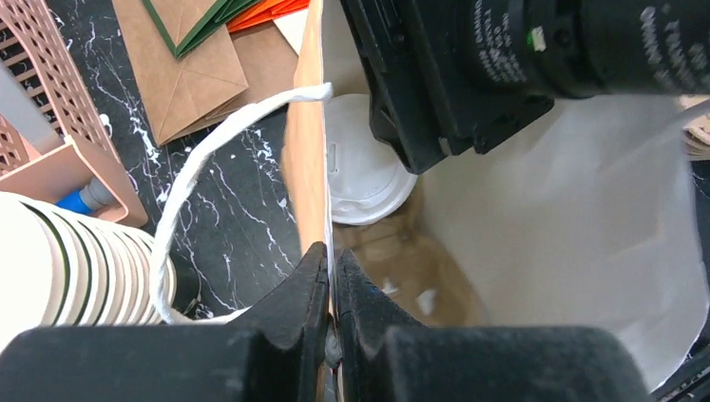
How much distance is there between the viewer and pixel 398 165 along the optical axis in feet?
0.848

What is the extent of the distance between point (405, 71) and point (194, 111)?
286 millimetres

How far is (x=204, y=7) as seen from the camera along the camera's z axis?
38.1 centimetres

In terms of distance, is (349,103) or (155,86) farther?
(155,86)

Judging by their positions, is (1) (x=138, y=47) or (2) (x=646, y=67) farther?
(1) (x=138, y=47)

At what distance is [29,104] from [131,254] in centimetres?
15.4

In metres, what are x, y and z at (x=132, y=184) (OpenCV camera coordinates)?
(-0.232, -0.017, 0.418)

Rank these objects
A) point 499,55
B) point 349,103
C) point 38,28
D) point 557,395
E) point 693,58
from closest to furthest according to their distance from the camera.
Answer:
1. point 557,395
2. point 693,58
3. point 499,55
4. point 349,103
5. point 38,28

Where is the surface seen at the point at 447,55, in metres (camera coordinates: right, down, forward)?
(0.035, -0.055, 0.157)

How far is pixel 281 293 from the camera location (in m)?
0.097

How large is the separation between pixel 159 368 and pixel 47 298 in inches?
6.95

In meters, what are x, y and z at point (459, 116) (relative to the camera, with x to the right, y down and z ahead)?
(0.041, -0.033, 0.165)

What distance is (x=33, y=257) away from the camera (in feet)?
0.542

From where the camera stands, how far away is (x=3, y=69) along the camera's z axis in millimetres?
262

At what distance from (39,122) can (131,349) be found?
1.222 ft

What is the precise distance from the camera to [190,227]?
41.2 cm

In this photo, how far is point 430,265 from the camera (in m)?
0.347

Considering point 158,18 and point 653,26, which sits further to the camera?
point 158,18

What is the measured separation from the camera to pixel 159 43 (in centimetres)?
41.7

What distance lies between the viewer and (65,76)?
1.319 feet

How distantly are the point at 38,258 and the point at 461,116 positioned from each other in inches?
7.27

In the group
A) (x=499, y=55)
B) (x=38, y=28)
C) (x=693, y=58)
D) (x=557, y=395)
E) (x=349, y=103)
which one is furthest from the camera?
(x=38, y=28)

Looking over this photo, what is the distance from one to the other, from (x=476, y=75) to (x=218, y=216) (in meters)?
0.324
